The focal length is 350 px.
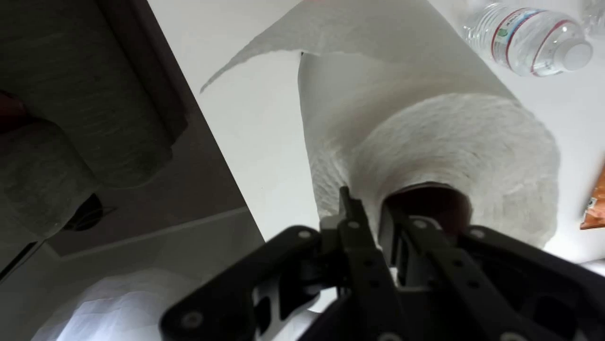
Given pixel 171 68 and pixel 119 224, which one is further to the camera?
pixel 119 224

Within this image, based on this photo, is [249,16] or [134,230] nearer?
[249,16]

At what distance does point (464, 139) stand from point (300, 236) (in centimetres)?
7.5

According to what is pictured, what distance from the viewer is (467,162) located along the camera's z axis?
0.465 feet

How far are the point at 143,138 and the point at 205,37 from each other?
55.9 centimetres

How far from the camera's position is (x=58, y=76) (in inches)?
32.04

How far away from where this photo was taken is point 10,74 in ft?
2.662

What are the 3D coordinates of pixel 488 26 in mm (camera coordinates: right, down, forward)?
(221, -175, 418)

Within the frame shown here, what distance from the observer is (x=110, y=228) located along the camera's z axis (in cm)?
164.1

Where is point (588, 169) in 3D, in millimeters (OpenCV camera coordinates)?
(480, -5, 588)

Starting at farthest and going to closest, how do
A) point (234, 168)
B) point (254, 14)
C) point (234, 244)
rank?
point (234, 244), point (234, 168), point (254, 14)

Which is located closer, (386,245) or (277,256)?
(277,256)

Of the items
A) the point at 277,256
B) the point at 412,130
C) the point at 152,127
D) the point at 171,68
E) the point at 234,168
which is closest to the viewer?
the point at 277,256

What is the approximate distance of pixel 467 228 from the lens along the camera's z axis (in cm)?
12.5

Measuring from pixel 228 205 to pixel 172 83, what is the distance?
1.972ft

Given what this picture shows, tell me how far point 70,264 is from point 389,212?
1979 mm

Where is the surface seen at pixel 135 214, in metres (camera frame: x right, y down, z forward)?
(-0.778, 0.194, 1.597)

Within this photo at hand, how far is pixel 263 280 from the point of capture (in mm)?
97

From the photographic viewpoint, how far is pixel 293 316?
118 millimetres

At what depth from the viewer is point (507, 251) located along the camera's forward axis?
0.110 m

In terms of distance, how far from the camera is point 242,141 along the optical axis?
22.04 inches

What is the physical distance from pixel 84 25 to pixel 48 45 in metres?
0.088

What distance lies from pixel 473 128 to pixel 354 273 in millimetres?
79
